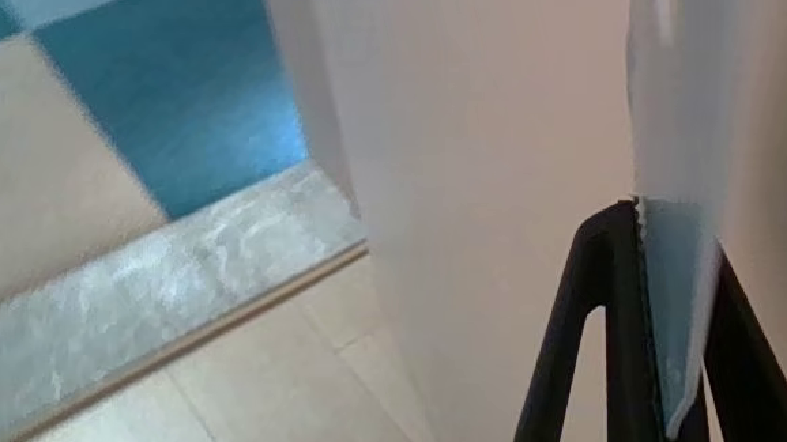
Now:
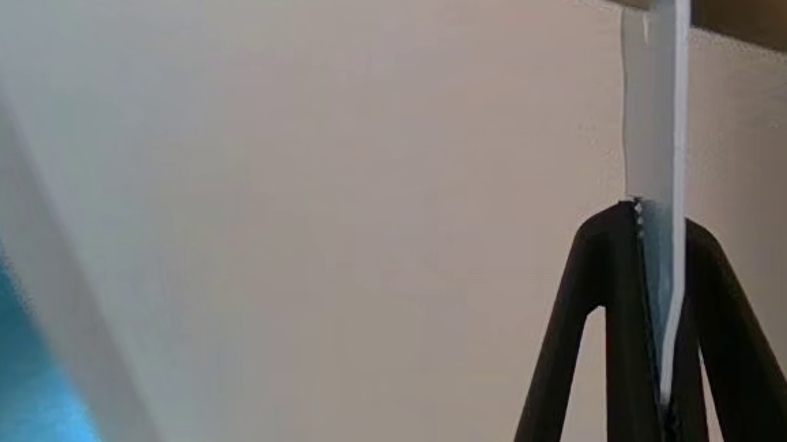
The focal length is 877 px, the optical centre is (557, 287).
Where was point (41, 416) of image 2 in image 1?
[266, 115]
